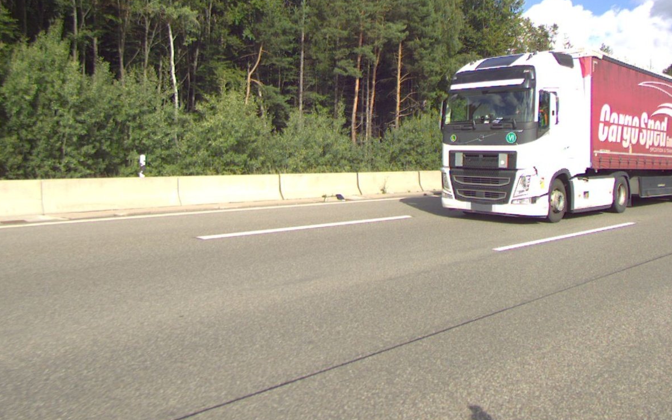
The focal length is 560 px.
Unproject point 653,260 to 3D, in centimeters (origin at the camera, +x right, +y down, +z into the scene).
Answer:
(444, 66, 833)

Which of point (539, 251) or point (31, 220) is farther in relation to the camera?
point (31, 220)

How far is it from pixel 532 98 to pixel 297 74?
173 ft

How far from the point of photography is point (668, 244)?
9.83 meters

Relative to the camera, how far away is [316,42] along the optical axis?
5567 cm

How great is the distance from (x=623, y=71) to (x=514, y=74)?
171 inches

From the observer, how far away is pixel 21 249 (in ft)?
27.1

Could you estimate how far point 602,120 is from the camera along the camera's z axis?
1433 centimetres

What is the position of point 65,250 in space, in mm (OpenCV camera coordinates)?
(-4035, 586, 8211)

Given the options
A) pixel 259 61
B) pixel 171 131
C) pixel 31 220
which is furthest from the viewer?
pixel 259 61

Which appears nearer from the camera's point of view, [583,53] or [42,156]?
[583,53]

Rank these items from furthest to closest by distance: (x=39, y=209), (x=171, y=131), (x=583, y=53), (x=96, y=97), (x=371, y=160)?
(x=371, y=160), (x=171, y=131), (x=96, y=97), (x=583, y=53), (x=39, y=209)

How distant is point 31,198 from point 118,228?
122 inches

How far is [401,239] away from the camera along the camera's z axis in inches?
386

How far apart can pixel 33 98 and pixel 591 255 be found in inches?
1135

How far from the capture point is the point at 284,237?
9.93 metres

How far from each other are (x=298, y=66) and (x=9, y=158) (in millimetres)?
35112

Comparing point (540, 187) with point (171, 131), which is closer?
point (540, 187)

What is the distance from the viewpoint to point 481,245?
31.1 feet

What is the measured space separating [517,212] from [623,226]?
2041 millimetres

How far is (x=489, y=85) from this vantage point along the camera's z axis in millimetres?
12906

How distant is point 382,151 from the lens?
43.7m

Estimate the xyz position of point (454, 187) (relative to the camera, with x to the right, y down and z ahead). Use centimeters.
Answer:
(286, -54, 1390)
